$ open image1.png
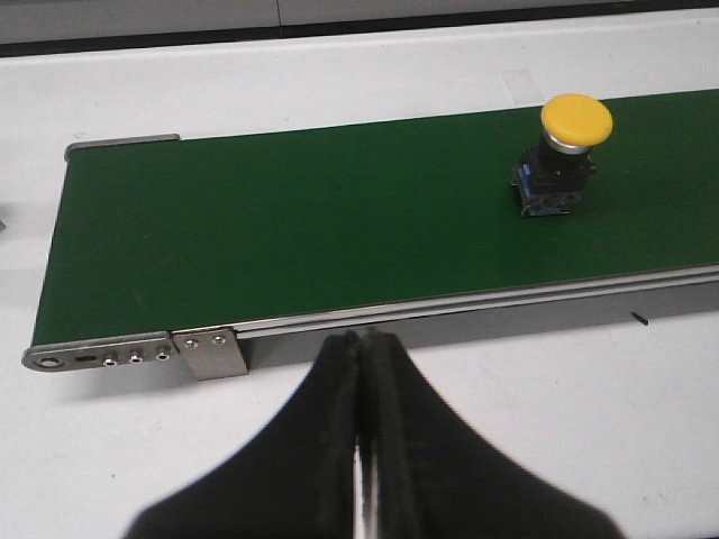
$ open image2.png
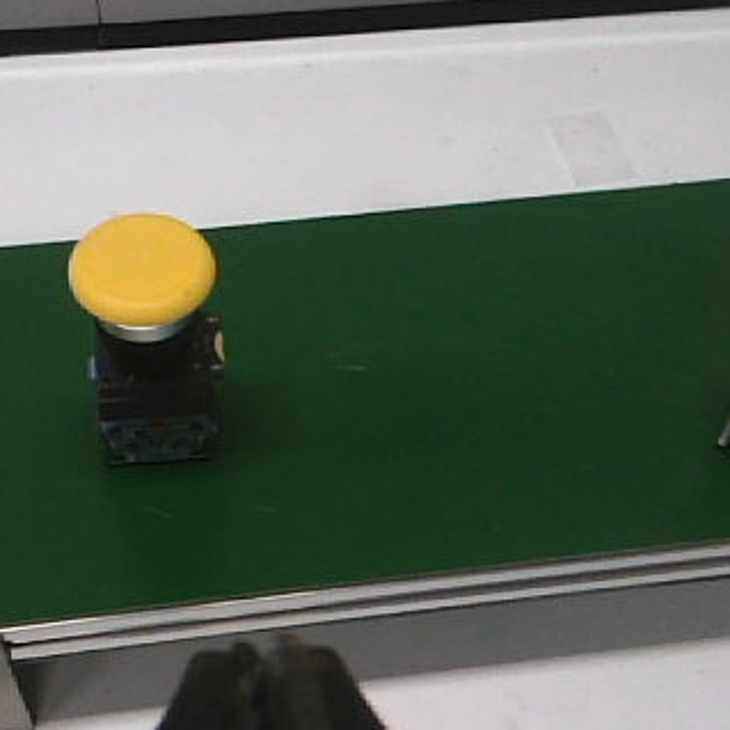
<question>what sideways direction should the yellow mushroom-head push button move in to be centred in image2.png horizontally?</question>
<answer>Right</answer>
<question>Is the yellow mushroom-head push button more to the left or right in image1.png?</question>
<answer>Right</answer>
